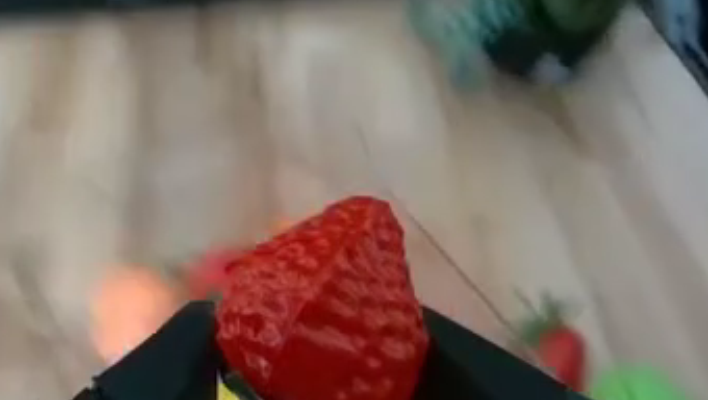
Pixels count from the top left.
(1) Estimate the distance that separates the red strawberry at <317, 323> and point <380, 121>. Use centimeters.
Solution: 40.4 cm
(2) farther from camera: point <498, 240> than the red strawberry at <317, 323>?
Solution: yes
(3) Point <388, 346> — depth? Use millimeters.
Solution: 91 mm
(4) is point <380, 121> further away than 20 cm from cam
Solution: yes
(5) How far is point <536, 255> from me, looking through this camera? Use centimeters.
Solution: 41.1 cm
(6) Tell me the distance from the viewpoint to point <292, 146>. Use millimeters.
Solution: 462 mm
